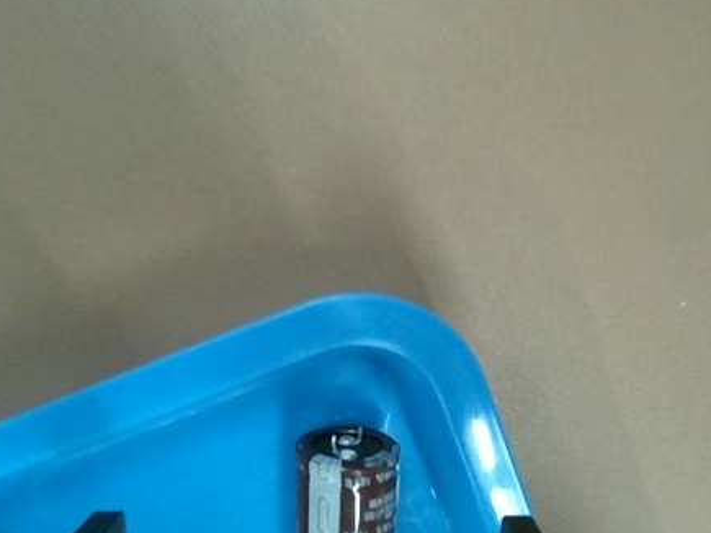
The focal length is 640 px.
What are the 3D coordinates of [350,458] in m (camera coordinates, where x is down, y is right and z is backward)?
(0.054, -0.001, -0.175)

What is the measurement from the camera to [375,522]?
176 mm

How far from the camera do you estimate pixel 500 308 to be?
0.637 ft

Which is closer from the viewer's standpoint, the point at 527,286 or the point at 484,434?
the point at 484,434

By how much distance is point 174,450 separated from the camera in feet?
0.628

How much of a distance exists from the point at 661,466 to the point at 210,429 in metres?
0.148

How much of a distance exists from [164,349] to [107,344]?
0.67 inches

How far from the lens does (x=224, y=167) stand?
183 millimetres

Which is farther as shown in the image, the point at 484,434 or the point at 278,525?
the point at 278,525

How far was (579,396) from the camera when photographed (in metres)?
0.200

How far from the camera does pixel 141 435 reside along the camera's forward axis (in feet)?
0.624

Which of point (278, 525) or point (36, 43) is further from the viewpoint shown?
point (278, 525)

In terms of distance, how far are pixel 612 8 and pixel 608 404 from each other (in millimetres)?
119

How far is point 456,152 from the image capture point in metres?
0.187

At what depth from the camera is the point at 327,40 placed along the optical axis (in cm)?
18.0

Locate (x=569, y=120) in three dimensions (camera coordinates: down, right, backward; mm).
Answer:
(-42, 62, -188)

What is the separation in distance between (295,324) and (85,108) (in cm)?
8.6

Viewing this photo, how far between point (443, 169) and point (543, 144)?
30mm

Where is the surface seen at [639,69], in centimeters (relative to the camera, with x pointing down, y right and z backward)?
(-5.7, 8.2, -18.7)

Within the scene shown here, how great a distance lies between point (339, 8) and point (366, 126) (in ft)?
0.106

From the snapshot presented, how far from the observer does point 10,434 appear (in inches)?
6.19
